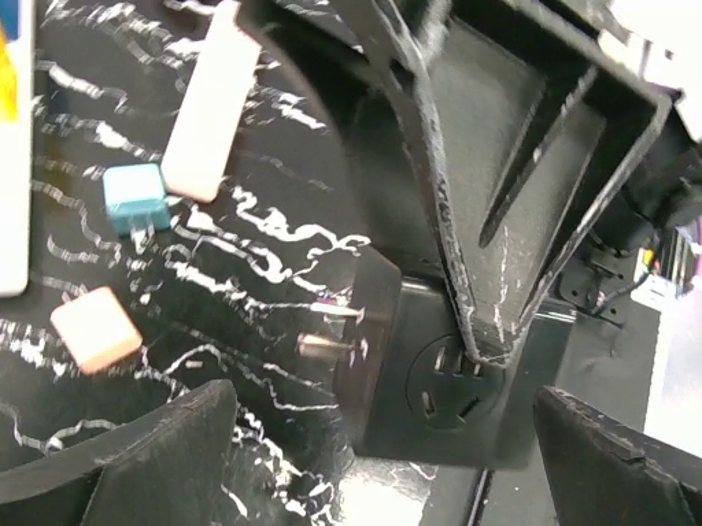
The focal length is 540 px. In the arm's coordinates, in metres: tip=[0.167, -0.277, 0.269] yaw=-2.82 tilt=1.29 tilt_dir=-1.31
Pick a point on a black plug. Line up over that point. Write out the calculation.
Black plug: pixel (433, 370)
Spot straight below the gripper: (382, 407)
Error right in the picture: about 0.013 m
Error up in the picture: about 0.010 m
Picture right, in the arm's axes = (cos(yaw), sin(yaw)) = (cos(-2.82), sin(-2.82)) = (-0.949, -0.316)
Picture up, in the arm's axes = (-sin(yaw), cos(yaw)) = (0.316, -0.949)
Move = error right * picture right + error up * picture up = 0.013 * (-0.949, -0.316) + 0.010 * (0.316, -0.949) = (-0.009, -0.014) m
New position = tip + move = (0.167, -0.277) + (-0.009, -0.014) = (0.158, -0.291) m
Distance to move = sqrt((-0.009)^2 + (-0.014)^2) = 0.017 m
Lined up to begin with (within 0.02 m)? 0.017 < 0.02, so yes
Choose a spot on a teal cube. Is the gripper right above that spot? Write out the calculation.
Teal cube: pixel (133, 196)
Spot straight below the gripper: (382, 407)
Error right in the picture: about -0.154 m
Error up in the picture: about 0.216 m
Picture right, in the arm's axes = (cos(yaw), sin(yaw)) = (cos(-2.82), sin(-2.82)) = (-0.949, -0.316)
Picture up, in the arm's axes = (-sin(yaw), cos(yaw)) = (0.316, -0.949)
Move = error right * picture right + error up * picture up = -0.154 * (-0.949, -0.316) + 0.216 * (0.316, -0.949) = (0.214, -0.156) m
New position = tip + move = (0.167, -0.277) + (0.214, -0.156) = (0.381, -0.433) m
Distance to move = sqrt(0.214^2 + (-0.156)^2) = 0.265 m
Lined up (within 0.02 m)? 0.265 >= 0.02, so no
